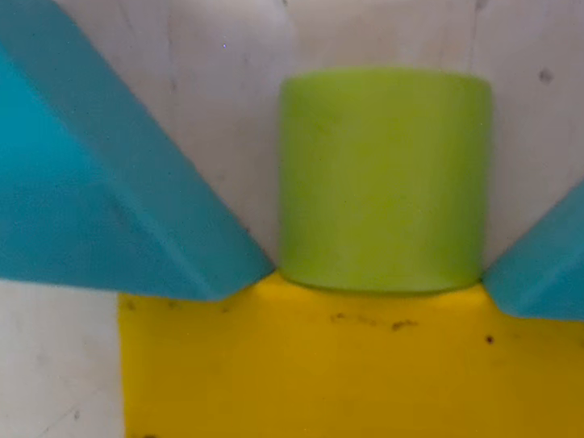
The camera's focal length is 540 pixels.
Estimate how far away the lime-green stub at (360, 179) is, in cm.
8.6
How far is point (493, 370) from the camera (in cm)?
8.5
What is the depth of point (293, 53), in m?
0.094
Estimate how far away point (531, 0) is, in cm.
8.9
